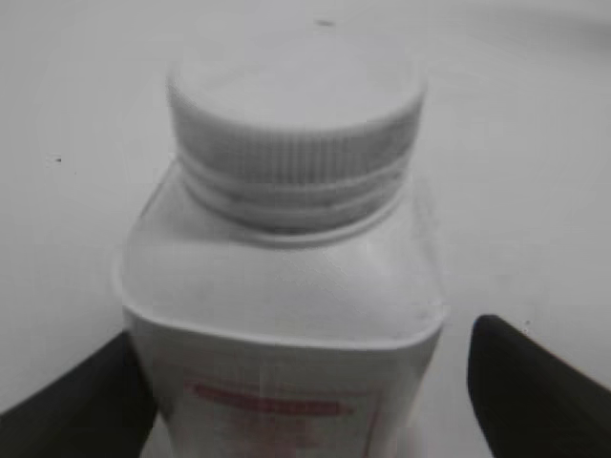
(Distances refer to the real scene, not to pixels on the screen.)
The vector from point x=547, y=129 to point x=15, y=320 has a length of 11 inches.
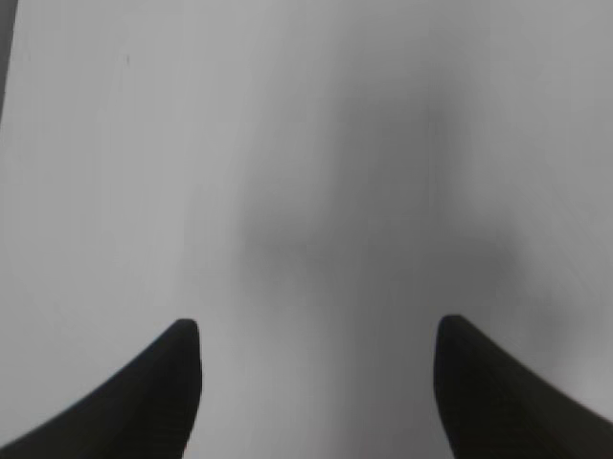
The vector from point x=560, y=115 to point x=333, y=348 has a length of 5 inches.
